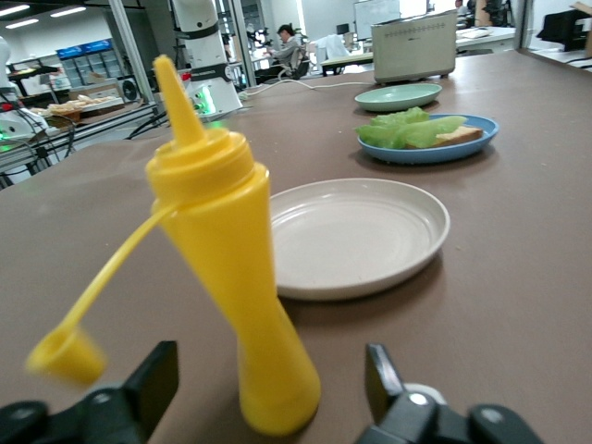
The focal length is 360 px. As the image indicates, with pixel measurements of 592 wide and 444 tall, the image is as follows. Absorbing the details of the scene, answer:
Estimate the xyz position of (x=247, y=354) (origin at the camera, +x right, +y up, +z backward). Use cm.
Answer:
(-2.2, -5.6, -15.1)

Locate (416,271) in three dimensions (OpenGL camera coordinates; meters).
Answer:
(0.084, -0.034, -0.253)

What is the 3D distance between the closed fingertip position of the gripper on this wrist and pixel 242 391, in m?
0.03

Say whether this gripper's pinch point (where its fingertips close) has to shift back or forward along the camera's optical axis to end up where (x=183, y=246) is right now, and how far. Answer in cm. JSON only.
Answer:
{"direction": "back", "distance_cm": 4.0}

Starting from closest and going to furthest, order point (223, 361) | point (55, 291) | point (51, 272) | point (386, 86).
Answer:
point (223, 361) → point (55, 291) → point (51, 272) → point (386, 86)

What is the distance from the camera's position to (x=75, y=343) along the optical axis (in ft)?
0.31

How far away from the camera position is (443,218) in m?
0.30

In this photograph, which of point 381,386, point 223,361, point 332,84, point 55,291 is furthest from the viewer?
point 332,84

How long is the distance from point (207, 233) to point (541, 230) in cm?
30.0

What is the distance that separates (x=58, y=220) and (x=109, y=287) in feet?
0.84

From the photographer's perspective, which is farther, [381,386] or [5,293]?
[5,293]

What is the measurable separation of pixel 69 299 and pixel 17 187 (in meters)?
0.57

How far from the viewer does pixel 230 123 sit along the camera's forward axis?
98.3cm

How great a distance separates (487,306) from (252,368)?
0.17 metres

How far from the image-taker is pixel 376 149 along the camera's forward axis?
492mm

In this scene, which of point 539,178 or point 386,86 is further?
point 386,86

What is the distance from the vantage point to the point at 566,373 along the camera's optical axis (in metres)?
0.18

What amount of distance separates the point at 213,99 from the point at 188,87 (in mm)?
93

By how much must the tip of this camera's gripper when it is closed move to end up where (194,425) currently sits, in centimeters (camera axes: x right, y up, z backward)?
(-4.5, -4.9, -2.8)

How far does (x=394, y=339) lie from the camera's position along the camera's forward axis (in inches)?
8.76

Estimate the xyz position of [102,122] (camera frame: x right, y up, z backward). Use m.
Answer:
(-0.953, 0.491, -1.727)

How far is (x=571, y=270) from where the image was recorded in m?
0.25

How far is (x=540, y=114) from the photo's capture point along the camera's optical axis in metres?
0.60

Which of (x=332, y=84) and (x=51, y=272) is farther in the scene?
(x=332, y=84)

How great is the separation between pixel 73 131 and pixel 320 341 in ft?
5.72

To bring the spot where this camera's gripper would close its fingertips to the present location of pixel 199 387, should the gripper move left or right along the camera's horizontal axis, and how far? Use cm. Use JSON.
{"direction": "left", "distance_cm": 4.9}

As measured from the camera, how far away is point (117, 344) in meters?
0.26
